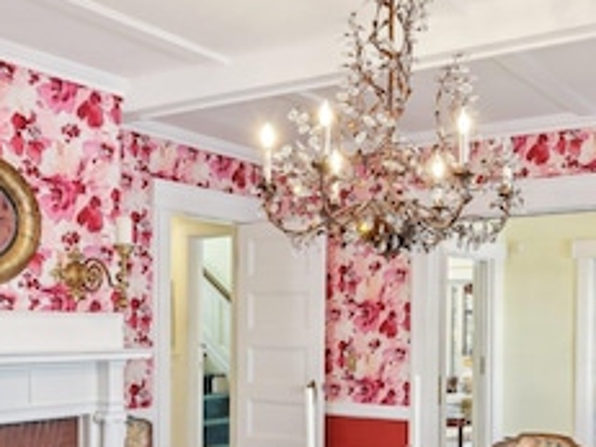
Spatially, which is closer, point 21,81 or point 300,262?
point 21,81

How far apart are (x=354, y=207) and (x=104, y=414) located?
2023mm

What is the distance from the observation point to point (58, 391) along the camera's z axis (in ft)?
12.6

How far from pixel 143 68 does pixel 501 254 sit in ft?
14.6

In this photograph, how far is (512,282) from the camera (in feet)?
27.2

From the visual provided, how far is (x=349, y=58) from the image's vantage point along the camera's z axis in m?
3.47

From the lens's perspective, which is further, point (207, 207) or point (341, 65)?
point (207, 207)

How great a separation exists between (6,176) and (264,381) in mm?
2227

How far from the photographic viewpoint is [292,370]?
5.26 metres

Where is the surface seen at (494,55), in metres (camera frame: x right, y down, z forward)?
(0.78, -0.66, 3.22)

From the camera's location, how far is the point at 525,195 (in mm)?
4672

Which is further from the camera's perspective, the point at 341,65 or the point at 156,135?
the point at 156,135

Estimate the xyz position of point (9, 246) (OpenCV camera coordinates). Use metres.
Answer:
(-1.23, 0.12, 3.82)

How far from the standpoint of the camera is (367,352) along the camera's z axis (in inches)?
208

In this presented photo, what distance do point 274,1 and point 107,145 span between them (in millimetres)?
1431

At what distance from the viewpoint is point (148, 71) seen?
4222 mm

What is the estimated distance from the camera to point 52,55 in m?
4.03

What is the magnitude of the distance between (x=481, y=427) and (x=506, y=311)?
142 centimetres

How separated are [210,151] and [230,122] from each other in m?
0.54

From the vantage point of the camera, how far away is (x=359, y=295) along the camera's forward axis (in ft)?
17.7

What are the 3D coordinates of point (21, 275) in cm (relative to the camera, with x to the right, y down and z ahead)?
(-119, 25, 387)
